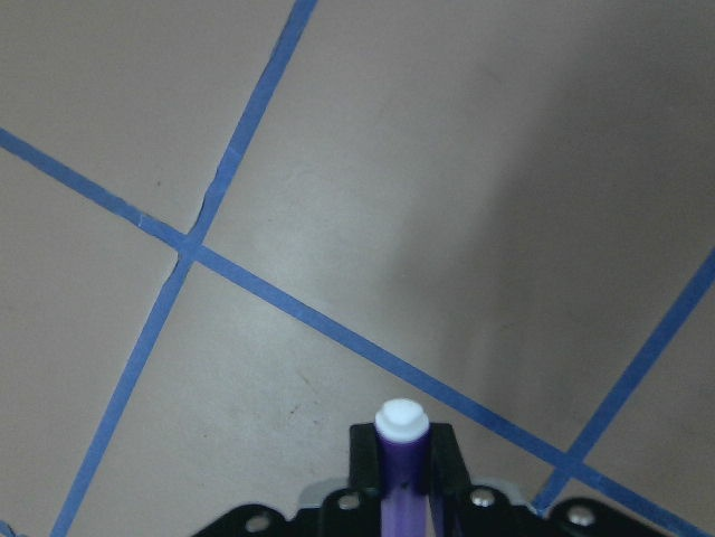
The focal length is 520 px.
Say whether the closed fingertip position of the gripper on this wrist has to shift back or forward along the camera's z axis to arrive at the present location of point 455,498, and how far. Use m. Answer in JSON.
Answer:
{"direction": "back", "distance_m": 0.047}

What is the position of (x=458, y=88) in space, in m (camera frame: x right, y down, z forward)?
(0.048, -0.090, 0.256)

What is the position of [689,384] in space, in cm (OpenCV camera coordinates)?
(17.1, 5.9, 26.9)

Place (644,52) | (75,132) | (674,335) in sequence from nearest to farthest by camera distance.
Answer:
(644,52), (674,335), (75,132)

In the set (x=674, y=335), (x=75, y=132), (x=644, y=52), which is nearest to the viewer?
(x=644, y=52)

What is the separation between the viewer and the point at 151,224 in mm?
290

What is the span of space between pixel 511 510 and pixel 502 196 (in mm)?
183

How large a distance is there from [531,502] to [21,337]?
316mm

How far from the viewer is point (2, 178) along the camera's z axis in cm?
29.6

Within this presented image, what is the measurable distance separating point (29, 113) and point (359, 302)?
0.211 m

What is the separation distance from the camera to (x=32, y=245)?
0.301 meters

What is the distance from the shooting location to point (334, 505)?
0.113 metres

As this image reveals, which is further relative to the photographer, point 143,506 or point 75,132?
point 143,506

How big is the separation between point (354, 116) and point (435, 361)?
0.137 meters

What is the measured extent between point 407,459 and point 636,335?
18.4cm

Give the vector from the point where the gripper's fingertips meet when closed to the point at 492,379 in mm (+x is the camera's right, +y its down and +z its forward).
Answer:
(59, 2, 122)

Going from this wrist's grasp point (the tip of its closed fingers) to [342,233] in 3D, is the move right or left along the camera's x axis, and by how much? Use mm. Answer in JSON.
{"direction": "left", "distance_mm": 22}

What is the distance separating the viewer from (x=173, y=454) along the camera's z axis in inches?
12.43

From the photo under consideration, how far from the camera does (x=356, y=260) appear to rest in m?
0.279

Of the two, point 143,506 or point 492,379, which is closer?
point 492,379

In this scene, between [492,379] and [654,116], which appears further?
[492,379]

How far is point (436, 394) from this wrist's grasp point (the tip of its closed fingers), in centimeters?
13.1

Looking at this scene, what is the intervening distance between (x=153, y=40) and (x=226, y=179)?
80 mm

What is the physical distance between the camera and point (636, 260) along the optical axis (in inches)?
10.25

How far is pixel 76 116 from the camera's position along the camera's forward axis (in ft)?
0.930

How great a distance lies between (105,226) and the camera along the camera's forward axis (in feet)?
0.963

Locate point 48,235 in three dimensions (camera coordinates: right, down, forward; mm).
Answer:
(-180, -20, 299)
